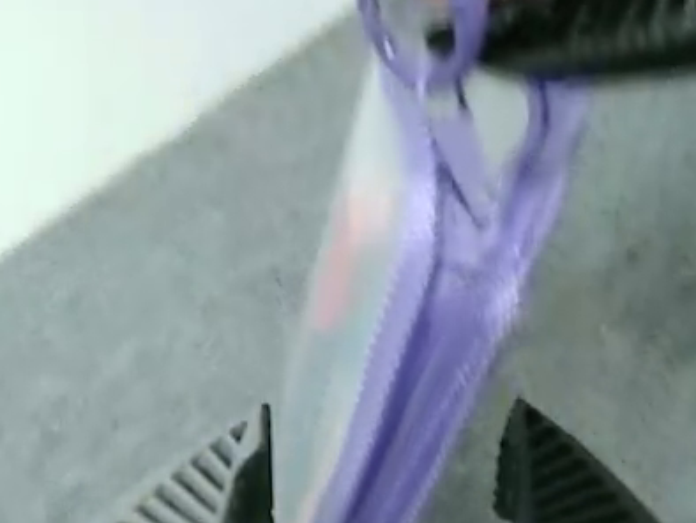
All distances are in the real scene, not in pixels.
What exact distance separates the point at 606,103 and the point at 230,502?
414mm

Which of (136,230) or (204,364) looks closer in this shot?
(204,364)

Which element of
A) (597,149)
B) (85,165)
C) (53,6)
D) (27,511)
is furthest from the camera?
(85,165)

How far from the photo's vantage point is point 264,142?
1.761ft

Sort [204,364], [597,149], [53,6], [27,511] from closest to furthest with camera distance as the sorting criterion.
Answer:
[27,511], [204,364], [597,149], [53,6]

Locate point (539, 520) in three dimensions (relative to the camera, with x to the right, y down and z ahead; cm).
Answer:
(2.5, 3.3, 10.2)

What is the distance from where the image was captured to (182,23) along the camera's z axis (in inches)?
22.06

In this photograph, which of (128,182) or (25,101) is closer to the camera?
(25,101)

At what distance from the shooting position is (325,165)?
496mm

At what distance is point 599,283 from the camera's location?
362 mm

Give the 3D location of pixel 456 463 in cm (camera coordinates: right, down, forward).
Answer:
(4.3, 8.0, 31.1)

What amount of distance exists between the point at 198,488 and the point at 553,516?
47mm

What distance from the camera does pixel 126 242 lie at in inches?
19.38

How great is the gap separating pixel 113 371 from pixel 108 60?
0.754 ft

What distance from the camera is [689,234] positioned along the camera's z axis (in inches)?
14.55

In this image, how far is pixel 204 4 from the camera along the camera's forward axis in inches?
22.32

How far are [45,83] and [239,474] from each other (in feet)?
1.503

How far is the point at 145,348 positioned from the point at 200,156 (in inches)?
6.99

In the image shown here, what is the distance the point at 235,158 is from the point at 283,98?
0.233 feet

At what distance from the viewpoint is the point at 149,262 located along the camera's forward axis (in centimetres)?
47.0

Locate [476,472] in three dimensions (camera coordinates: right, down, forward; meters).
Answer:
(0.050, 0.082, 0.306)

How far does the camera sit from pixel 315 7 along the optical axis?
0.633 metres
